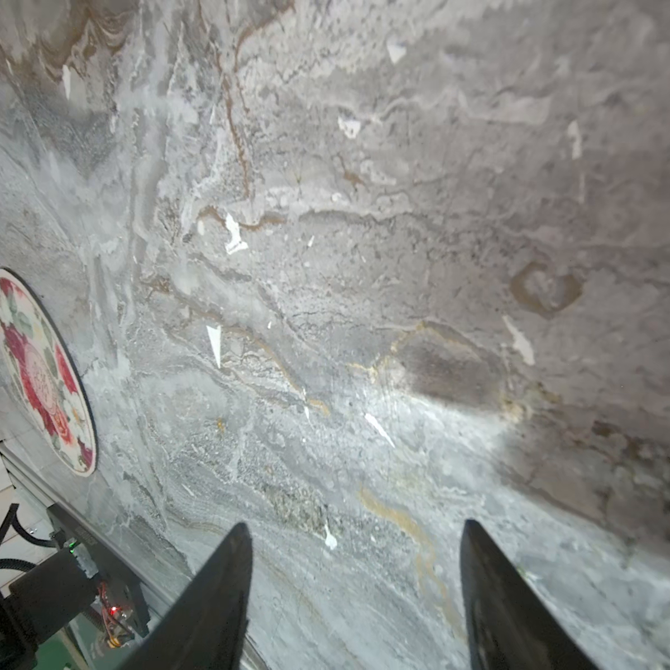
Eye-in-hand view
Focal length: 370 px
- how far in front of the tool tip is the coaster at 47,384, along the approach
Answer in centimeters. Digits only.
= 20.3
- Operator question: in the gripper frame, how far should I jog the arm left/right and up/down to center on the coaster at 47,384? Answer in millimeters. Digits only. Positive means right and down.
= [-272, 94]
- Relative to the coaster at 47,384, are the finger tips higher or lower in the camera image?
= lower
